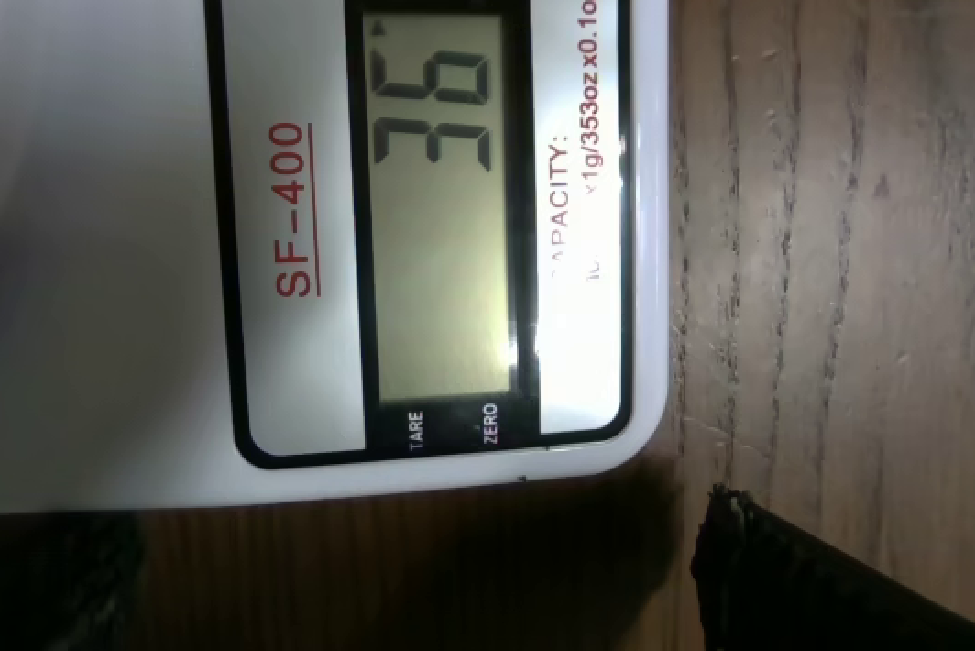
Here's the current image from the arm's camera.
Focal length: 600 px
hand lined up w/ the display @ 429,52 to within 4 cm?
no
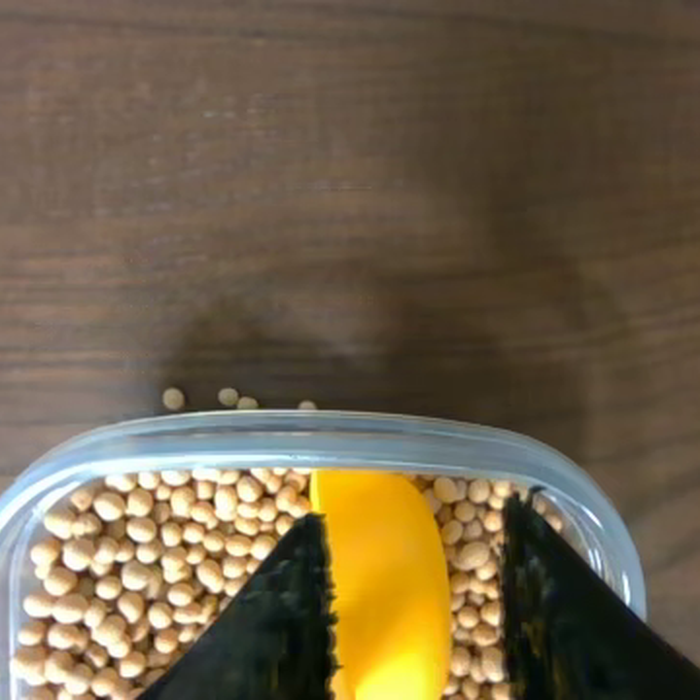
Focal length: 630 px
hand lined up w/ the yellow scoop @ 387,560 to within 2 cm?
no
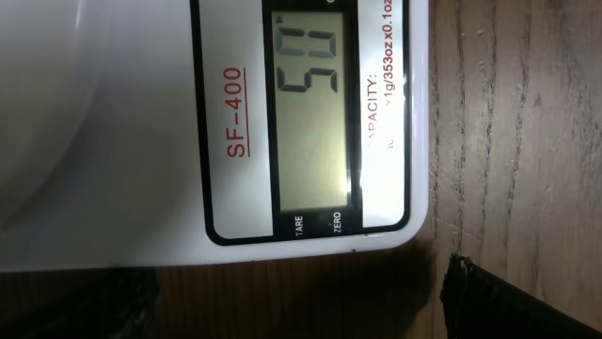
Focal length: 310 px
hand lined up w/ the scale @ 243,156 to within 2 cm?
no
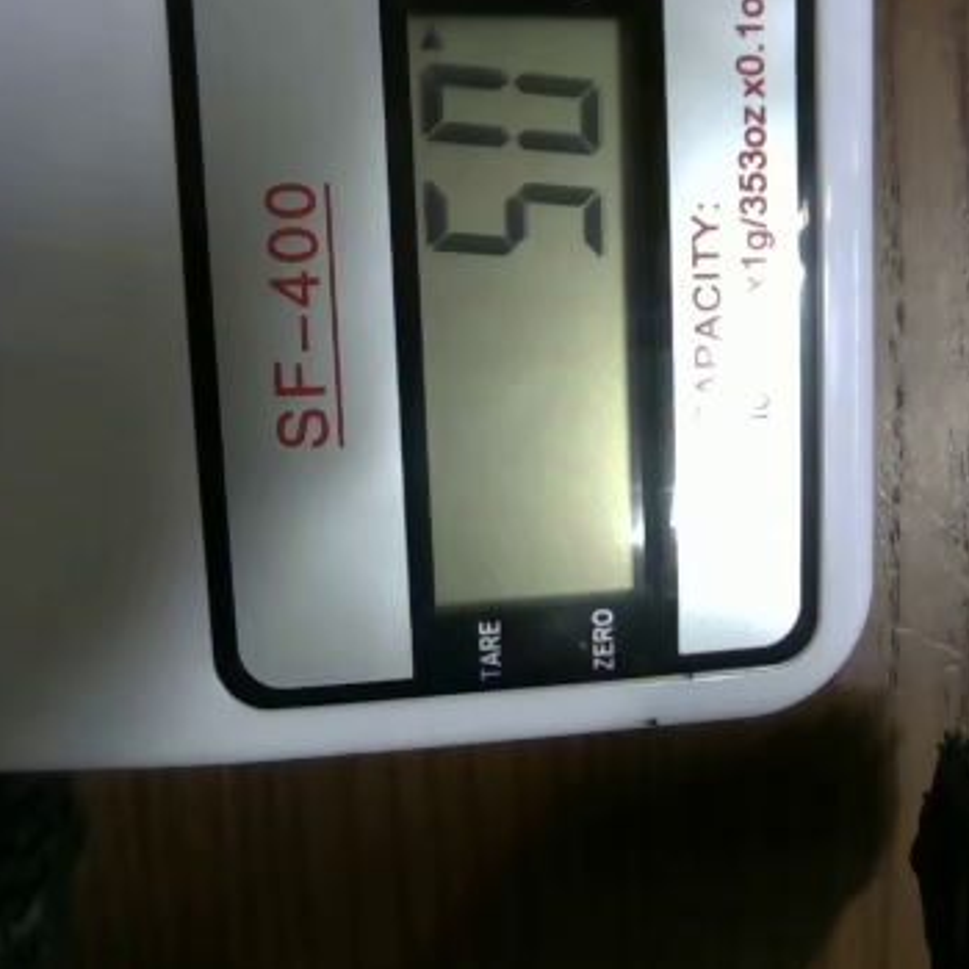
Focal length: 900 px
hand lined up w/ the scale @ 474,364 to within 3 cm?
no
